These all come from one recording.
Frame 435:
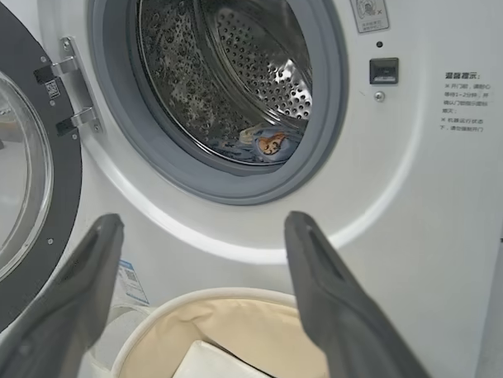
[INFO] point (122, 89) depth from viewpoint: 545mm.
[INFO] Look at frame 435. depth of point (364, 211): 443mm.
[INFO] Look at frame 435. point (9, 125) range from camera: 474mm.
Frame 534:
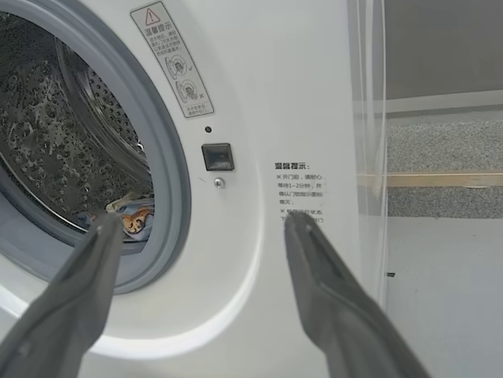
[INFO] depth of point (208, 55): 267mm.
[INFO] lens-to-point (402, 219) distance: 1004mm.
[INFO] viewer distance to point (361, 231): 298mm.
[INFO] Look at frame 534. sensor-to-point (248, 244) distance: 344mm.
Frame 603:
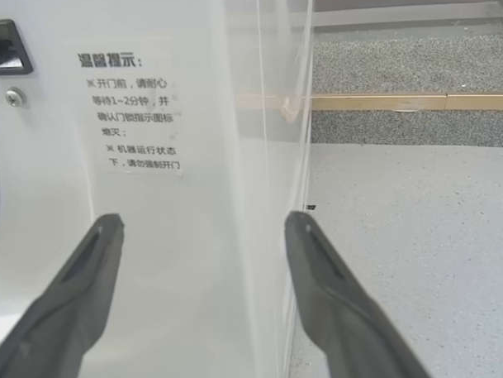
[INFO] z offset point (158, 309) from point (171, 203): 58mm.
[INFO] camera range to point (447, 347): 573mm.
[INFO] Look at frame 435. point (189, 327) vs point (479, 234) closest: Point (479, 234).
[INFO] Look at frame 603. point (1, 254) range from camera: 263mm.
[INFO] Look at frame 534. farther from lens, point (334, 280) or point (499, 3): Point (499, 3).
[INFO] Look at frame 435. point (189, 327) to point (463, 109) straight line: 431mm.
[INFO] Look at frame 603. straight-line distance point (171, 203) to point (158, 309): 86mm.
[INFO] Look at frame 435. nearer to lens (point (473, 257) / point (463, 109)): Point (463, 109).
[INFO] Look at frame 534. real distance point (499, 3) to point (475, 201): 516mm.
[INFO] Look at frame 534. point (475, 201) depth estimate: 949mm.
